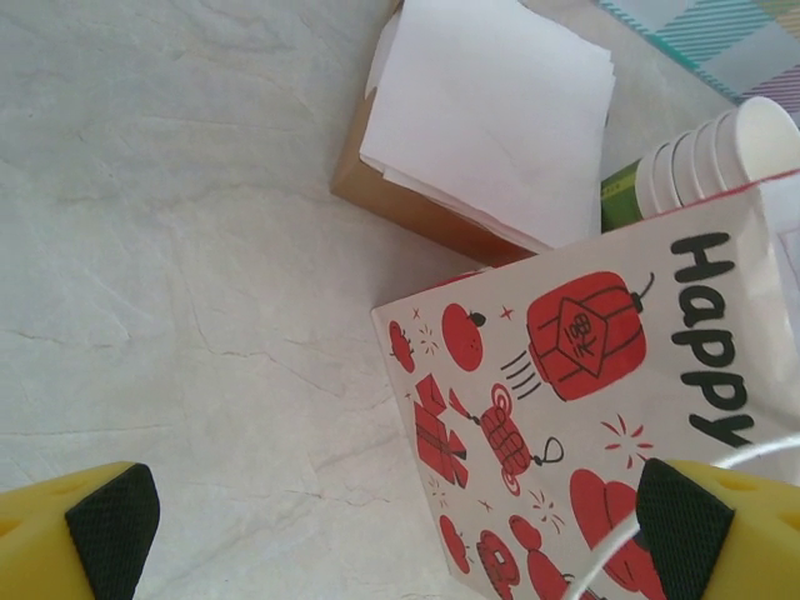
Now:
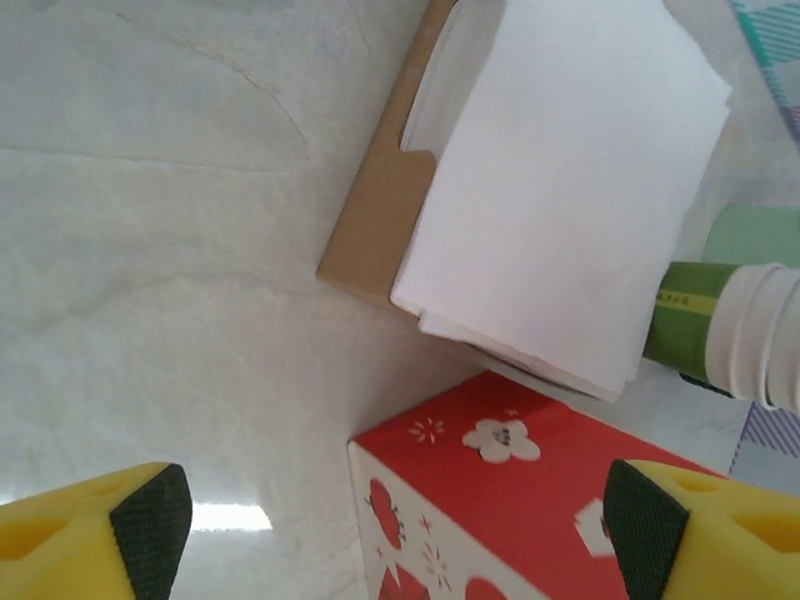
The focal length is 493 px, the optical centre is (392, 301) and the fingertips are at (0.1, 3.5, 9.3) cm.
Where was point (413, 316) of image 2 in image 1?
[378, 173]
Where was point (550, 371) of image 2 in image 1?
[505, 230]
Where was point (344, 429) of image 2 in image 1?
[367, 300]
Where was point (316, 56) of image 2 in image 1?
[313, 71]
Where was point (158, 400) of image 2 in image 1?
[237, 257]
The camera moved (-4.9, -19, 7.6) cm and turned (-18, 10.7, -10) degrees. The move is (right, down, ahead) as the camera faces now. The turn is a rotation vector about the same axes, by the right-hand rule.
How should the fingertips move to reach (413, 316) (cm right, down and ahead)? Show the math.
Match in image 1: (378, 173)
Lens distortion: small
Corrected for the turn = (378, 173) rotated by (18, -10.7, 10) degrees = (317, -28)
Parallax in y = -28 - 316 = -344 px
Pixels from centre = -28 - 301 = -329 px
Depth = (focal length * move down - pixels from centre * move ahead) / parallax = (493 * (-19) - (-329) * 7.6) / (-344) = (-9367 - (-2500.4)) / (-344) = -6866.6 / (-344) = 20.0 cm
Right of the camera = (x - centre x) * depth / focal length = (413 - 392) * 20.0 / 493 = 0.9 cm
Down from the camera = (y - centre y) * depth / focal length = (316 - 301) * 20.0 / 493 = 0.6 cm
From the fingertips = (right, down, depth) - fingertips = (0.9, 0.6, 20.0) - (0.1, 3.5, 9.3) = (0.8, -2.9, 10.7) cm
Would closing now pinch that exact spot? no
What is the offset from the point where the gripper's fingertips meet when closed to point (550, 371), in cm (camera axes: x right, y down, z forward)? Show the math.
Match in image 1: (505, 230)
Lens distortion: small
Corrected for the turn = (505, 230) rotated by (18, -10.7, 10) degrees = (442, 79)
Parallax in y = 79 - 371 = -292 px
Pixels from centre = 79 - 301 = -222 px
Depth = (focal length * move down - pixels from centre * move ahead) / parallax = (493 * (-19) - (-222) * 7.6) / (-292) = (-9367 - (-1687.2)) / (-292) = -7679.8 / (-292) = 26.3 cm
Right of the camera = (x - centre x) * depth / focal length = (550 - 392) * 26.3 / 493 = 8.4 cm
Down from the camera = (y - centre y) * depth / focal length = (371 - 301) * 26.3 / 493 = 3.7 cm
From the fingertips = (right, down, depth) - fingertips = (8.4, 3.7, 26.3) - (0.1, 3.5, 9.3) = (8.3, 0.2, 17.0) cm
Would closing now pinch that exact spot? no
